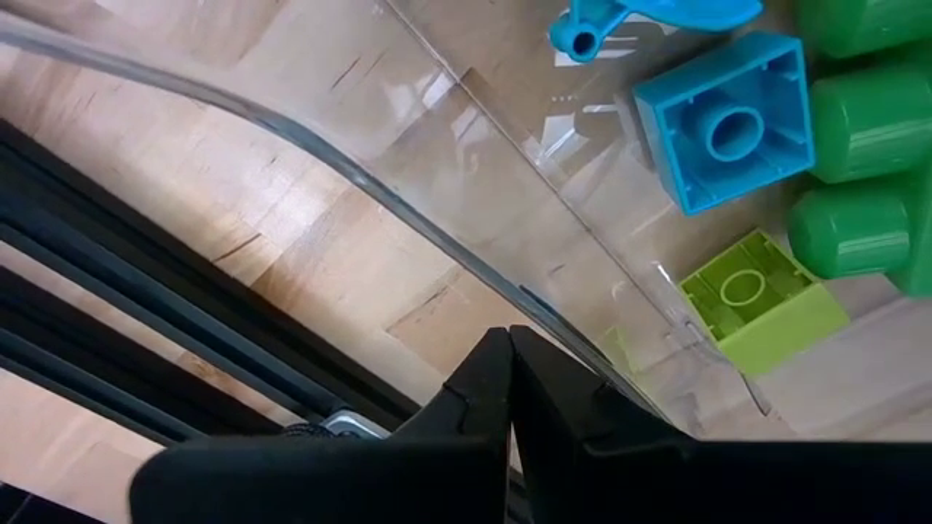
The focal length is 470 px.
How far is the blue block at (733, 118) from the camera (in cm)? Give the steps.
Physical size ~ 3.7 cm
Edges: (707, 53), (761, 187)
Size in pixels = sqrt((761 - 707)**2 + (187 - 53)**2) = 144 px
Distance = focal length * physical size / size in pixels = 470 * 3.7 / 144 = 12.1 cm
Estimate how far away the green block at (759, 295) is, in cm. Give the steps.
Physical size ~ 3.7 cm
Edges: (728, 251), (797, 351)
Size in pixels = sqrt((797 - 728)**2 + (351 - 251)**2) = 121 px
Distance = focal length * physical size / size in pixels = 470 * 3.7 / 121 = 14.4 cm
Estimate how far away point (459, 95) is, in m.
0.128
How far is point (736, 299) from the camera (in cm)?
14.7
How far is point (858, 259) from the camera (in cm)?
12.6
